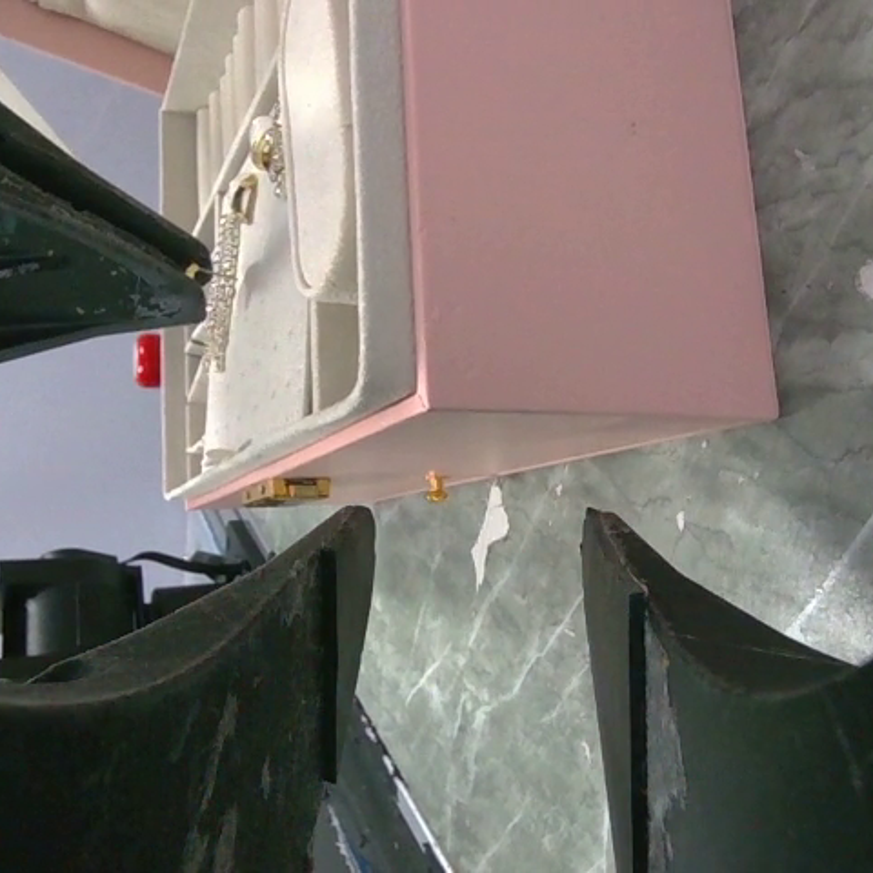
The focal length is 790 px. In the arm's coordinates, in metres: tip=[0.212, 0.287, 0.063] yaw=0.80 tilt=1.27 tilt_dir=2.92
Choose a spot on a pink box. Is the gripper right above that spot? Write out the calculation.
Pink box: at (581, 200)
Going straight down, the gripper lands at: (699, 526)
Gap right in the image ~ 0.024 m (measured parallel to the ground, though from here the point appears left of the landing spot)
Gap up in the image ~ 0.058 m
Image right, in the arm's axes = (cos(yaw), sin(yaw)) = (cos(0.80), sin(0.80)) = (0.697, 0.717)
Image up, in the arm's axes = (-sin(yaw), cos(yaw)) = (-0.717, 0.697)
Move = gap right * image right + gap up * image up = 0.024 * (0.697, 0.717) + 0.058 * (-0.717, 0.697) = (-0.025, 0.058) m
Goal = tip + move = (0.212, 0.287) + (-0.025, 0.058) = (0.187, 0.345) m
Length of the move = sqrt((-0.025)**2 + 0.058**2) = 0.063 m
Lined up (within 0.02 m)? 0.063 >= 0.02, so no
